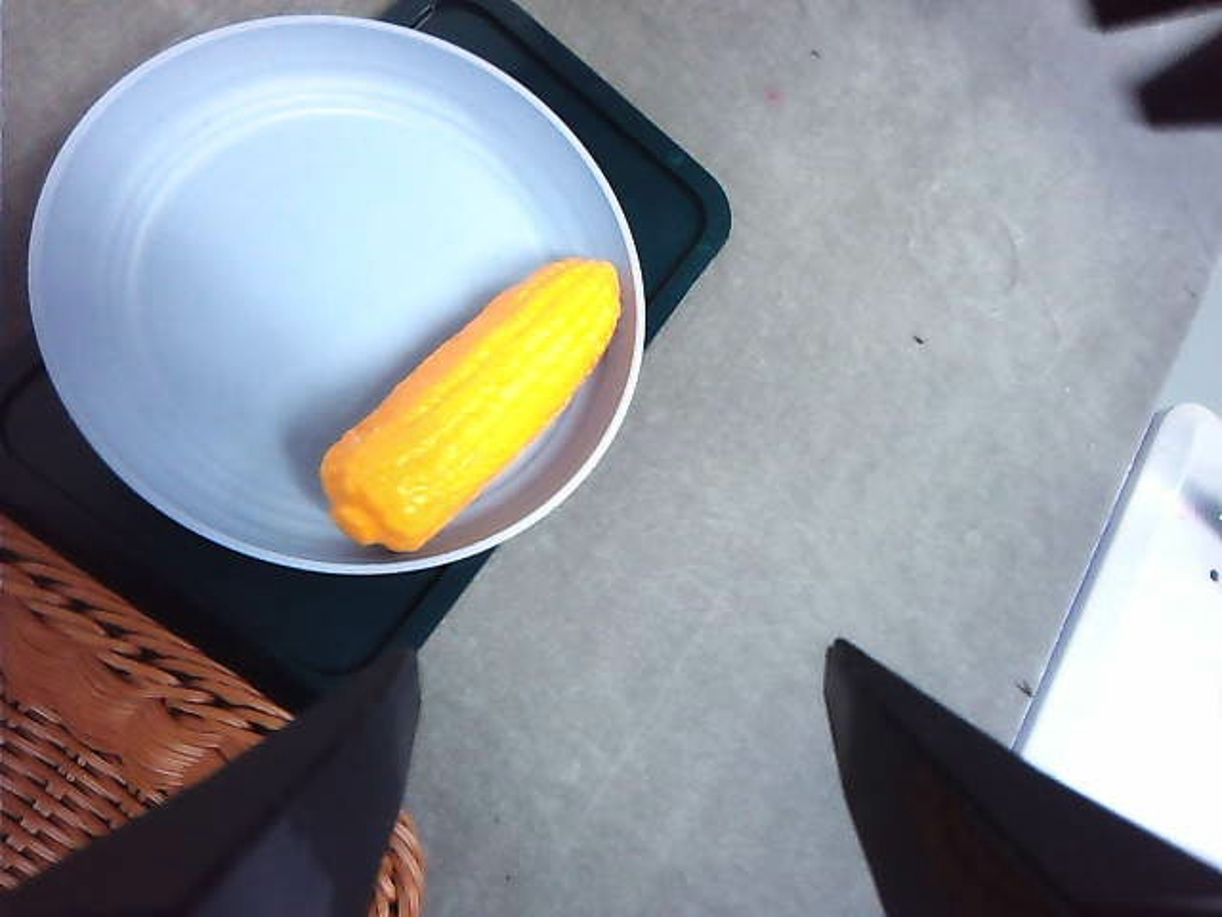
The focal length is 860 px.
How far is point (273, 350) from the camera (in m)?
0.31
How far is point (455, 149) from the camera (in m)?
0.35
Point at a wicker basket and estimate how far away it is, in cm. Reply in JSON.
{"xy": [121, 715], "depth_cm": 23.9}
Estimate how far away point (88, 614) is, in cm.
22.5
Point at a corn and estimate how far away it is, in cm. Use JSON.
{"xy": [489, 390], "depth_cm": 28.3}
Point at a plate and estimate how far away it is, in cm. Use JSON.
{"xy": [298, 195], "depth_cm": 32.5}
